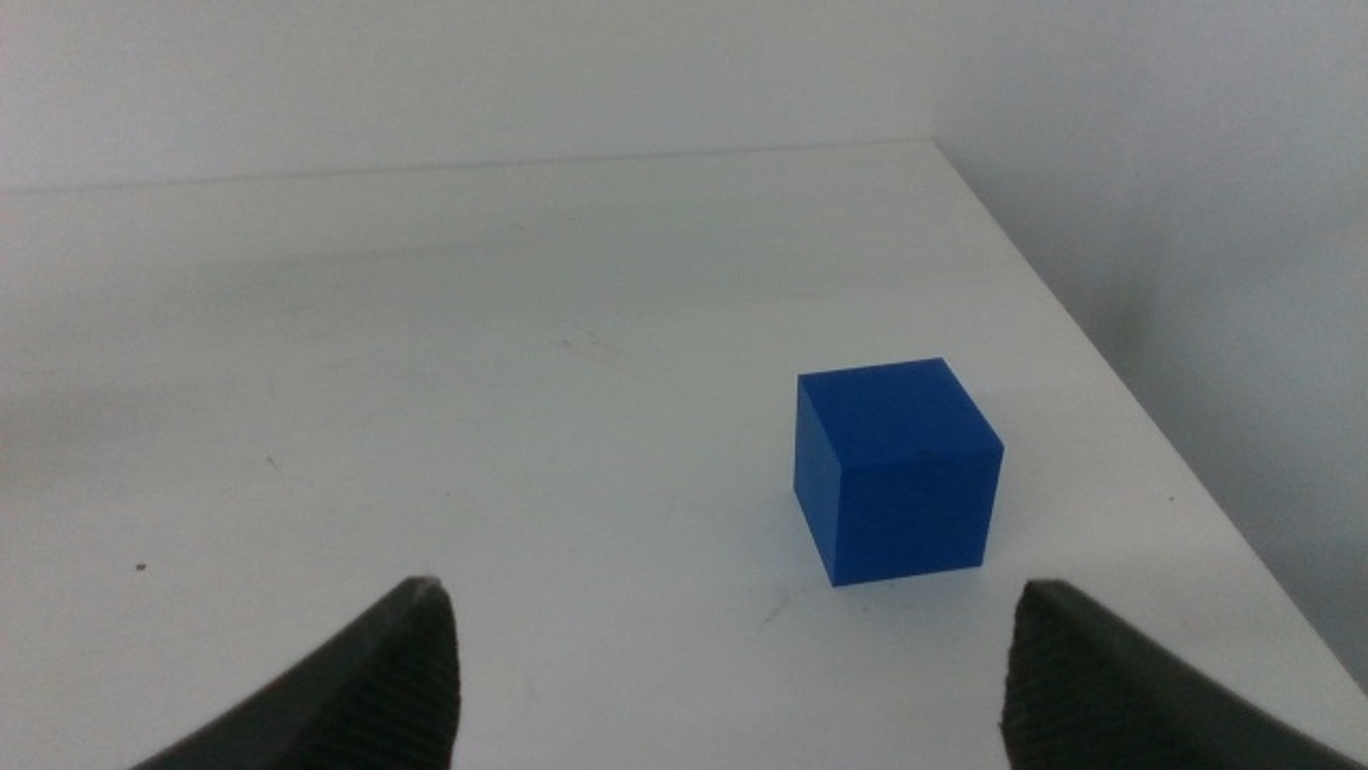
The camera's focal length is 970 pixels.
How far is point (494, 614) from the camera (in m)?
0.307
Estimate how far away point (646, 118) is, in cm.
61.5
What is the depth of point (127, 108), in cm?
58.7
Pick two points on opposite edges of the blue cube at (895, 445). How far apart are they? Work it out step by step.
Physical size ≈ 7.0 cm
Opposite edges: (886, 364), (911, 574)
Size in the image = √((911 - 886)² + (574 - 364)²) = 211 px
